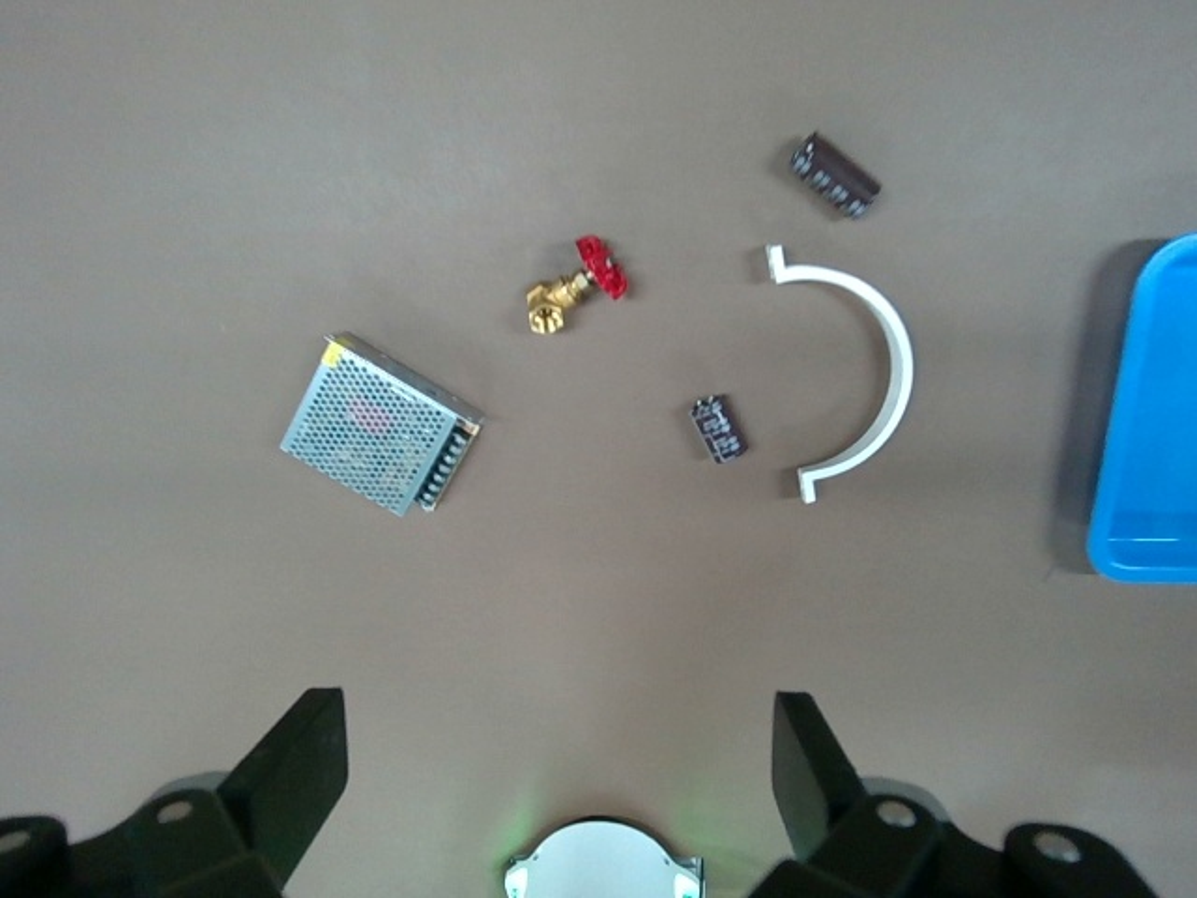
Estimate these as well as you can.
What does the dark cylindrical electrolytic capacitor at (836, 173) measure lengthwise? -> About 2.6 in.
